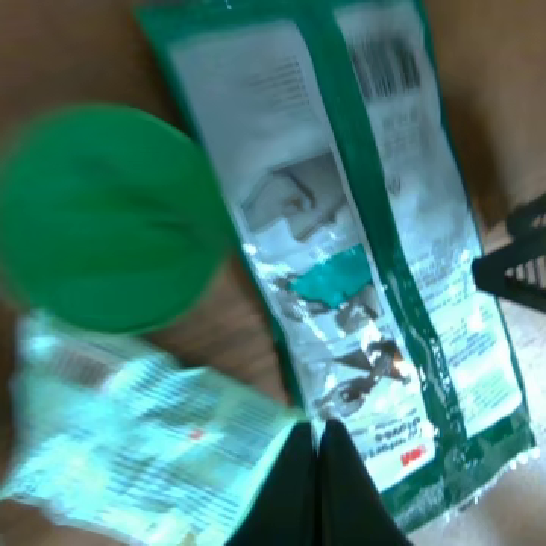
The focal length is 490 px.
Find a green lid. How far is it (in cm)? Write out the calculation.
Location: (103, 220)
Endpoints: (48, 311), (161, 122)
Apparent size = √((161 - 48)² + (311 - 122)²) = 220 px
Physical size ≈ 6.2 cm
Distance from the camera = focal length × physical size / apparent size = 490 × 6.2 / 220 = 13.8 cm
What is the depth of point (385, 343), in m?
0.249
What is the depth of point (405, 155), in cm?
25.5
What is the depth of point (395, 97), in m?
0.248
